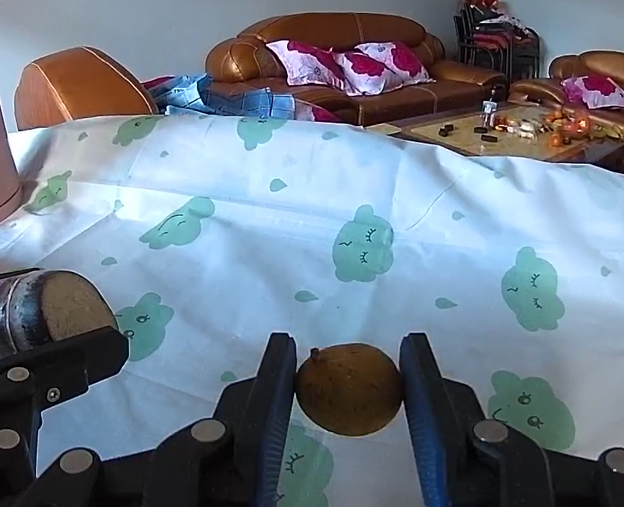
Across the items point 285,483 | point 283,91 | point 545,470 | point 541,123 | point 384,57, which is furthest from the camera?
point 384,57

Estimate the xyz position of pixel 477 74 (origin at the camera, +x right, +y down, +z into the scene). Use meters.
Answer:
(1.275, -1.391, 3.078)

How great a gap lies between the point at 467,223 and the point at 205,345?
19.2cm

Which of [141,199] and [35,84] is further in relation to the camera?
[35,84]

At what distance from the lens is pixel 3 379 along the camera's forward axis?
98 millimetres

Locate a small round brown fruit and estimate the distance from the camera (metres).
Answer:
(350, 389), 0.106 metres

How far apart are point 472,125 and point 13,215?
1.766 m

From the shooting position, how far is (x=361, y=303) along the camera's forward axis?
0.873ft

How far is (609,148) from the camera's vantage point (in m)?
1.654

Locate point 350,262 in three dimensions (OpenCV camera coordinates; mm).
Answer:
(26, 6, 301)

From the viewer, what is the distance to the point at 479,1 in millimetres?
3439

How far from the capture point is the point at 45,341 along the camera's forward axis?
12.8cm

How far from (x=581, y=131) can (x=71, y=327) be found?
2.021 meters

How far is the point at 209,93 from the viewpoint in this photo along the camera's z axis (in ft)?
4.727

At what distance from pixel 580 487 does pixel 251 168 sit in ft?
1.090

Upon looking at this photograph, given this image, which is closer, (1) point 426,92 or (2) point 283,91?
(2) point 283,91

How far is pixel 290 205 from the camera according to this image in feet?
1.118

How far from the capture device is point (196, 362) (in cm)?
22.3
